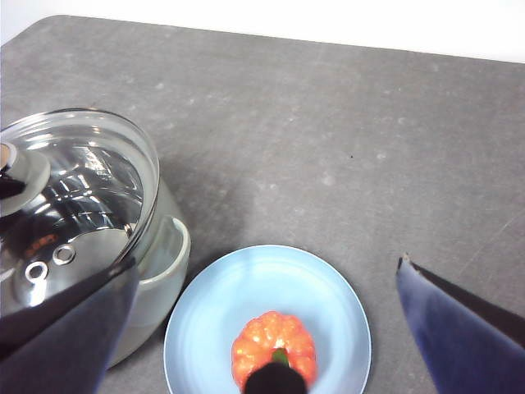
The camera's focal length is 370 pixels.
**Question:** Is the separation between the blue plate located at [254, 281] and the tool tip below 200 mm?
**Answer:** no

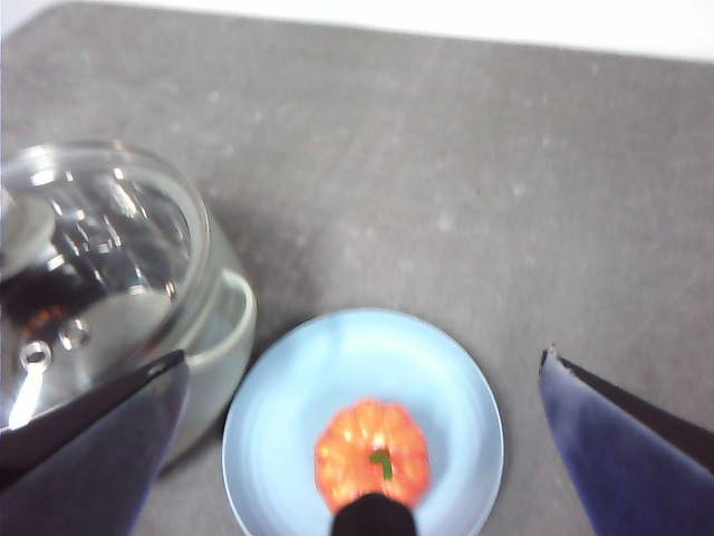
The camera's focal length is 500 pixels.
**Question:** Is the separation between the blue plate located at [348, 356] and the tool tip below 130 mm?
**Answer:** no

